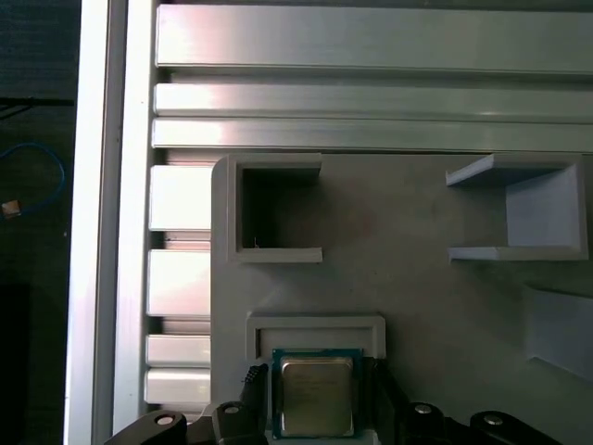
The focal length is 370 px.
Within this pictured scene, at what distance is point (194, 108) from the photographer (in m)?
0.18

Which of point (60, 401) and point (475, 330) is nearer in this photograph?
point (475, 330)

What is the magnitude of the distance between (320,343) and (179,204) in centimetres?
9.1

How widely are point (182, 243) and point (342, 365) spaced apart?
0.305 ft

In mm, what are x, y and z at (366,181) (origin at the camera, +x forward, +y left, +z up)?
(168, -32, 21)

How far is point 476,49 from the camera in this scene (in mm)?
178

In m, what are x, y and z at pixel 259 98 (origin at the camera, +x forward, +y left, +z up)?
(0.177, 0.018, 0.062)

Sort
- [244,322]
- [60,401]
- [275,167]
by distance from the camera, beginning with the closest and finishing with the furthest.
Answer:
[275,167]
[244,322]
[60,401]

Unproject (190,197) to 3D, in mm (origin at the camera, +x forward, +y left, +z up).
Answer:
(174, 51, 14)

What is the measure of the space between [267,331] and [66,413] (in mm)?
105

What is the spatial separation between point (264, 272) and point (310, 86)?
0.09 metres

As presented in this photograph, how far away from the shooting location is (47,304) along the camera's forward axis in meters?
1.02

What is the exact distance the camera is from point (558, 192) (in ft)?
0.44

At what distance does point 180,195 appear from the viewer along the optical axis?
6.86 inches

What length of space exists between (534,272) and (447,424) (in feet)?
0.32

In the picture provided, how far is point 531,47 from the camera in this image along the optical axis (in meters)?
0.18

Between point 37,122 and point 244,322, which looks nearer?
point 244,322

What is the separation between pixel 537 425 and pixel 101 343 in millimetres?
204

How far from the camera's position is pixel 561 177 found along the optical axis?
134 mm

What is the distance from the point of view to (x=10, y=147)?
1058 millimetres

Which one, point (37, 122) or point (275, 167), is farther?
point (37, 122)

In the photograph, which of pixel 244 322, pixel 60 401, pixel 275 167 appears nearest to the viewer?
pixel 275 167

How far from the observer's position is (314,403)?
149 millimetres
